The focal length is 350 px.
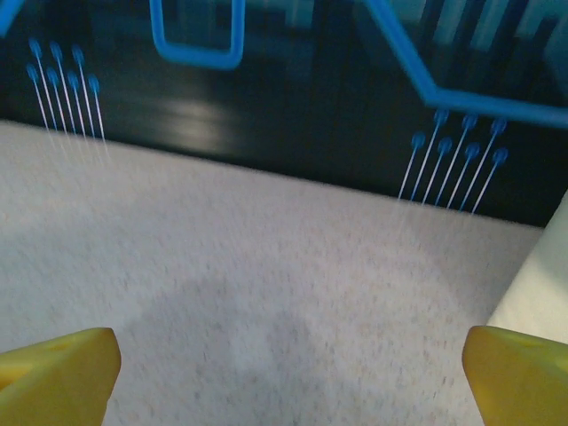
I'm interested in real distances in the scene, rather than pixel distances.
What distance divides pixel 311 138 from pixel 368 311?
280 mm

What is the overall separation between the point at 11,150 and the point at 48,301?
339 millimetres

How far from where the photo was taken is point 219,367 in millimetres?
274

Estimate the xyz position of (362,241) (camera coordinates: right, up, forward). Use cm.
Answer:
(9.4, -3.1, 42.4)

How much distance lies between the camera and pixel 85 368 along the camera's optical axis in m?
0.081

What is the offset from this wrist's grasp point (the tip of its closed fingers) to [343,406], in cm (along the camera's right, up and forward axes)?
(4.3, -10.8, 16.7)

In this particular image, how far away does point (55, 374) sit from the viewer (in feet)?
0.233

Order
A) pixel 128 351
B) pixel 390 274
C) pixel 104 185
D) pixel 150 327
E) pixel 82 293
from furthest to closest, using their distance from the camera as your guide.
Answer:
pixel 104 185 > pixel 390 274 > pixel 82 293 > pixel 150 327 > pixel 128 351

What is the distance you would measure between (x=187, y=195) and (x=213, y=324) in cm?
21.4

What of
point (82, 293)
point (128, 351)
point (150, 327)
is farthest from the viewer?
point (82, 293)

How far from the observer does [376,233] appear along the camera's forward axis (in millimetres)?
441

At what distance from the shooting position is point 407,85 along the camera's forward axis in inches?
17.75

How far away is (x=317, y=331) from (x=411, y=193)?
12.07 inches

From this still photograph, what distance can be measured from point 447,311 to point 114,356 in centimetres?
33.4

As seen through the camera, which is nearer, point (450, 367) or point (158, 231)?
point (450, 367)

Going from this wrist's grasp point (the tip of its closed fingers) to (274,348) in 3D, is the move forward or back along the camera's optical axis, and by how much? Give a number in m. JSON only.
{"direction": "forward", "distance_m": 0.200}

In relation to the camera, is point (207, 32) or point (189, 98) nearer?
point (207, 32)

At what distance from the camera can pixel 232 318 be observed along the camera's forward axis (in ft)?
1.032

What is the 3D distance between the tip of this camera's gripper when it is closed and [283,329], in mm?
226

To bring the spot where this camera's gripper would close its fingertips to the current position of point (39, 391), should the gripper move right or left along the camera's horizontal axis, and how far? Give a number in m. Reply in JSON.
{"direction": "left", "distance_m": 0.049}

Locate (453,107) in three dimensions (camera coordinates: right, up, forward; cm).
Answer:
(22.0, 14.3, 45.3)

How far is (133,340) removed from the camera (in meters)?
0.286

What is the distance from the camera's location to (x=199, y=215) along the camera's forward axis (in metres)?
0.435

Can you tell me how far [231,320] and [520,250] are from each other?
37.7 centimetres

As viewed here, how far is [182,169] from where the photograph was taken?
0.524 m

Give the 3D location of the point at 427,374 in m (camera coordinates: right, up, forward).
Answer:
(0.119, -0.132, 0.288)

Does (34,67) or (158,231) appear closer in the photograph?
(158,231)
